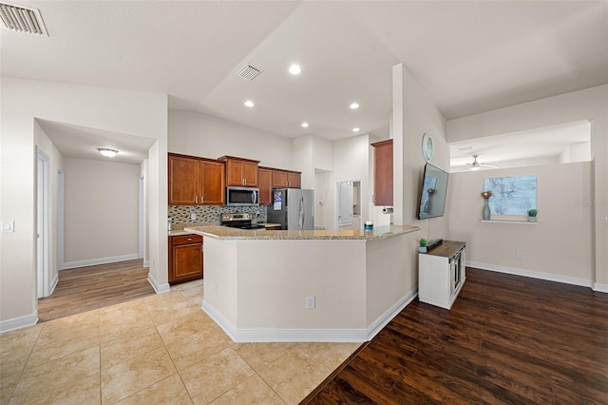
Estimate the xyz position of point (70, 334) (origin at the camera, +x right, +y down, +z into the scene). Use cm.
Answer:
(-251, 142, 246)

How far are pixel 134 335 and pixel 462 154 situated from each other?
8.01 metres

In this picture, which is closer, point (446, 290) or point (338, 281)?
point (338, 281)

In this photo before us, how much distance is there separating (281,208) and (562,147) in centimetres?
762

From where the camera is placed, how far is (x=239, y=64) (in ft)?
9.82

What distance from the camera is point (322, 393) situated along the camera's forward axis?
5.41 ft

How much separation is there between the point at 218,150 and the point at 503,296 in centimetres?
568

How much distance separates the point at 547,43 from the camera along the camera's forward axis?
2580 millimetres

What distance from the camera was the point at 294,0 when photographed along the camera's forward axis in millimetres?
2037

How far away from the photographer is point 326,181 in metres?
6.75

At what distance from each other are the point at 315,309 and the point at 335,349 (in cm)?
38

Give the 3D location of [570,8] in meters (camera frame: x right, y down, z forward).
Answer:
(2.50, -1.82, 2.14)

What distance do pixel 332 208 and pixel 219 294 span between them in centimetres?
434

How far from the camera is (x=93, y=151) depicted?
439 centimetres

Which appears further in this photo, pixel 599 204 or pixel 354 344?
pixel 599 204

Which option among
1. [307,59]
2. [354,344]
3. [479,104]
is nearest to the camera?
[354,344]

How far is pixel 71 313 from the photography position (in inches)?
116

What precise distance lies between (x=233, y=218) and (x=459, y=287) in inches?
171

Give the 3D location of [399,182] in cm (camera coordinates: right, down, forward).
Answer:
(128, -27, 307)

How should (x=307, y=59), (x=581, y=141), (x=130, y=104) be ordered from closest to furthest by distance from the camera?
(x=307, y=59) → (x=130, y=104) → (x=581, y=141)

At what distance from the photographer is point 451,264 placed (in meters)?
3.10

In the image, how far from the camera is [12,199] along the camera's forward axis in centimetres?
261

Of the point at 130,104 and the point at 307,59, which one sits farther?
the point at 130,104
